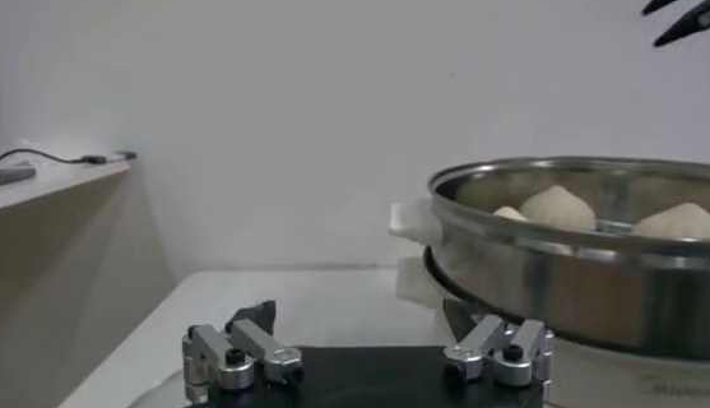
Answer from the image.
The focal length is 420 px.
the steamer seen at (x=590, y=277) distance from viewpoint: 25.0 cm
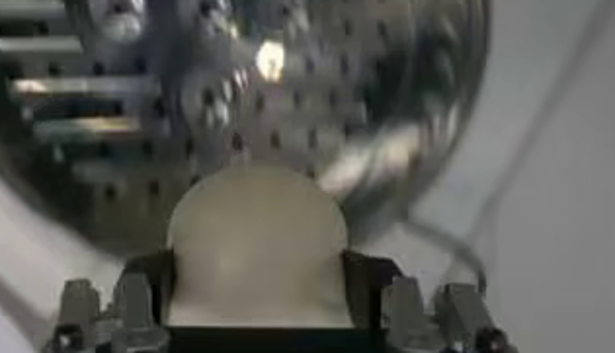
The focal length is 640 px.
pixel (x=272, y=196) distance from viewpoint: 23.1 cm
